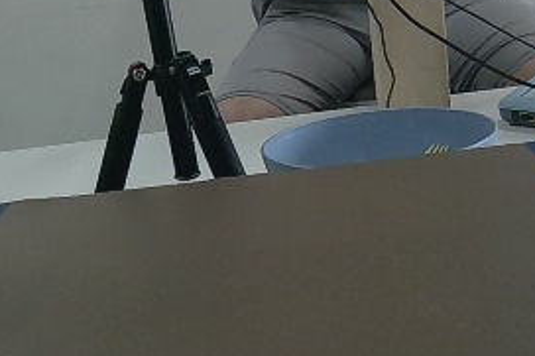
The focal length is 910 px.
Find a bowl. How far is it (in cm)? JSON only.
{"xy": [388, 132], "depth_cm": 85.4}
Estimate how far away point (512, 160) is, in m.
0.629
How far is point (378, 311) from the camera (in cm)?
43.3
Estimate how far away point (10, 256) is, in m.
0.591
